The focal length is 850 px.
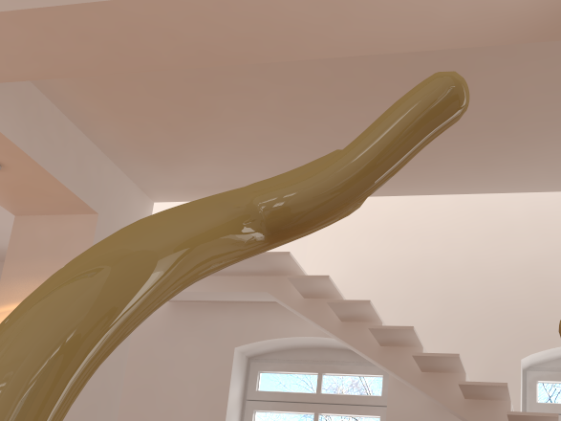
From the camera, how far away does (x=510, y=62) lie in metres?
4.19

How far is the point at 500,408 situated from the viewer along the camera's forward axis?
550 cm

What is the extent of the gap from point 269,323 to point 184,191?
1513 millimetres

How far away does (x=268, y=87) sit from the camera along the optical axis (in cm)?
465

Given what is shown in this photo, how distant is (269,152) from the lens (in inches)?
211

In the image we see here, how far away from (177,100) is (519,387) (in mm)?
3295

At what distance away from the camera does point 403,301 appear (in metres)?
6.70

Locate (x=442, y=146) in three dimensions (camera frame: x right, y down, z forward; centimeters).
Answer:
(96, -38, 504)

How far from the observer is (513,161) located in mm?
5107

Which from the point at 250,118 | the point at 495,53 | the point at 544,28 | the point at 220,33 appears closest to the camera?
the point at 544,28

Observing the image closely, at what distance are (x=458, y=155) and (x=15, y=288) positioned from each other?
2925mm

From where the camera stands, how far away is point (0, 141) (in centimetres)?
470

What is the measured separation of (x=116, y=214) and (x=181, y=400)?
1.94 meters

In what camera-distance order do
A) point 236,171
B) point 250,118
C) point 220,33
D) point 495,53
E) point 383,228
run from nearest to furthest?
point 220,33, point 495,53, point 250,118, point 236,171, point 383,228

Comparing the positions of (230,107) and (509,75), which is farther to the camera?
(230,107)

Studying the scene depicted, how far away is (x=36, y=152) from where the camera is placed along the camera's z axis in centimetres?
491

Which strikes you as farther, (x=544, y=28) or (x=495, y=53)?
(x=495, y=53)

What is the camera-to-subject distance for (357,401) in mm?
6809

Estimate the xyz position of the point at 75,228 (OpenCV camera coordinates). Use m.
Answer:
(-1.33, 0.12, 5.54)

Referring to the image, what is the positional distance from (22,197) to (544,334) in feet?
12.6

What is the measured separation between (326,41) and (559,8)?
914mm

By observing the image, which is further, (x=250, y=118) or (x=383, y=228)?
(x=383, y=228)

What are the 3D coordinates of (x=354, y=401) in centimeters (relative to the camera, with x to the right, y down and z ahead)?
(60, 155, 682)
